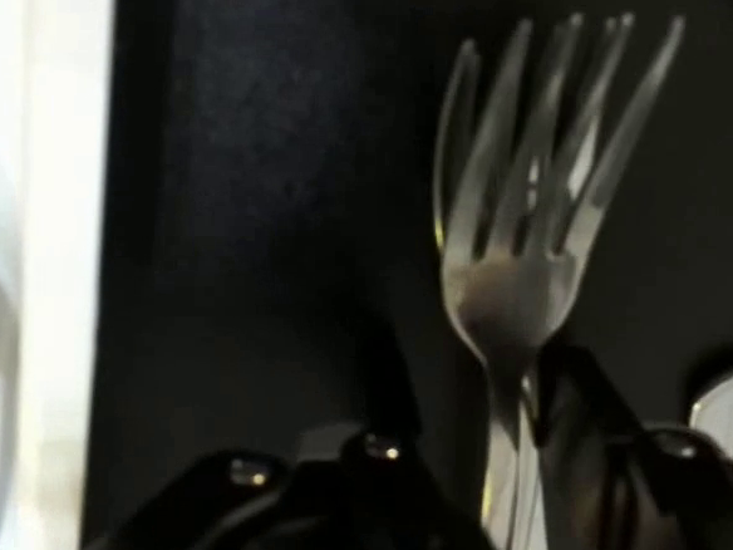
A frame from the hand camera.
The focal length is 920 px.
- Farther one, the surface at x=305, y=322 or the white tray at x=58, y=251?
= surface at x=305, y=322
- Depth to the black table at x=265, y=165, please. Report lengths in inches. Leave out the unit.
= 6.0
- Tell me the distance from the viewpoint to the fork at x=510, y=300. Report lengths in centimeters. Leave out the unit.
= 16.0
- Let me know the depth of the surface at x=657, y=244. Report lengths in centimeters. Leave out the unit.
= 17.0
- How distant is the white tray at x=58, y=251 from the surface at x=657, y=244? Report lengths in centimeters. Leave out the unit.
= 10.4
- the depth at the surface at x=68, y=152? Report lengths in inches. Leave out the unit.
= 5.6
